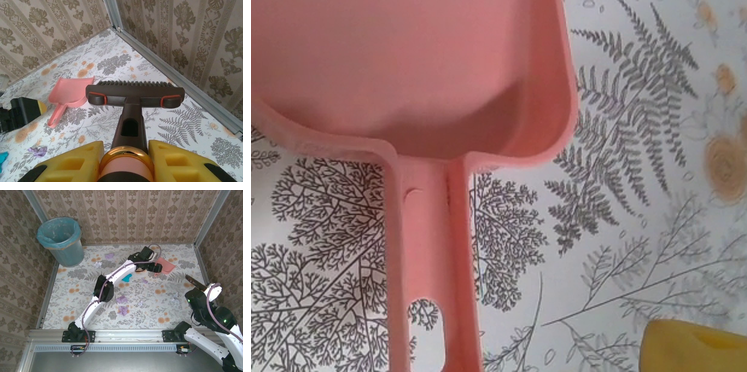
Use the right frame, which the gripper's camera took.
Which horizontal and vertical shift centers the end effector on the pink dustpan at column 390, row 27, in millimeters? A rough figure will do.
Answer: left 18 millimetres, then up 42 millimetres
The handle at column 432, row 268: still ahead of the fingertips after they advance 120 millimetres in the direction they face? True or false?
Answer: false
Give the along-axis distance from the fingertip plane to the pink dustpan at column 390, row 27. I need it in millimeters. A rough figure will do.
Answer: 127 millimetres
